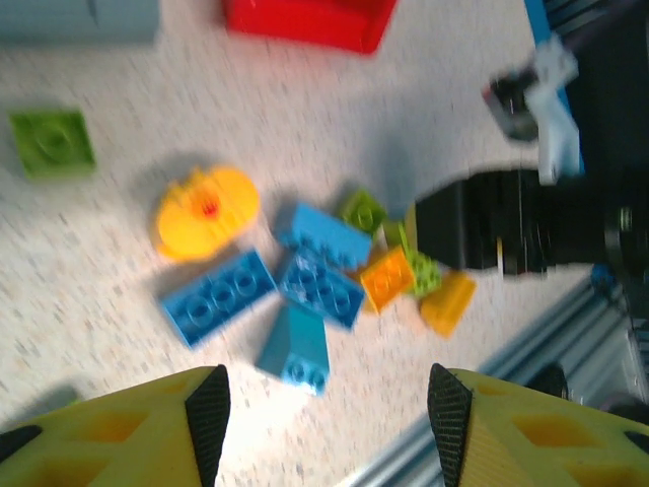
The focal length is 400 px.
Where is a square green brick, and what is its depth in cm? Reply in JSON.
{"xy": [51, 140], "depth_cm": 19.4}
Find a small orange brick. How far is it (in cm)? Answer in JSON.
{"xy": [384, 279], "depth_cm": 30.1}
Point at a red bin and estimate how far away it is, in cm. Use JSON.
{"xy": [309, 20], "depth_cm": 26.3}
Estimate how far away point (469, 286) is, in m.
0.340
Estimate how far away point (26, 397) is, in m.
0.196
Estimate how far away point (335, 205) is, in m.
0.309
